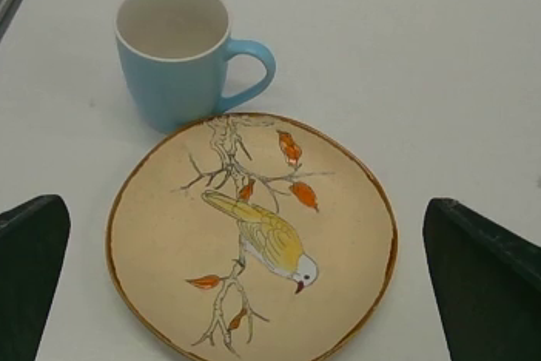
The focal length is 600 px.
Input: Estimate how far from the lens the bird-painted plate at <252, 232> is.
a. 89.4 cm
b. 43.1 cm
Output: b
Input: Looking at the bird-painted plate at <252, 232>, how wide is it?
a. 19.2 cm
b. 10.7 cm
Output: a
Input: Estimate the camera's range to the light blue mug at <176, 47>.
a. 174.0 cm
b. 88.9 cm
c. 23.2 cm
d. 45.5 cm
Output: d
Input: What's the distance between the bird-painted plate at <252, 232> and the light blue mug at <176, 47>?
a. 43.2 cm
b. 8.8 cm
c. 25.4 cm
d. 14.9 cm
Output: d
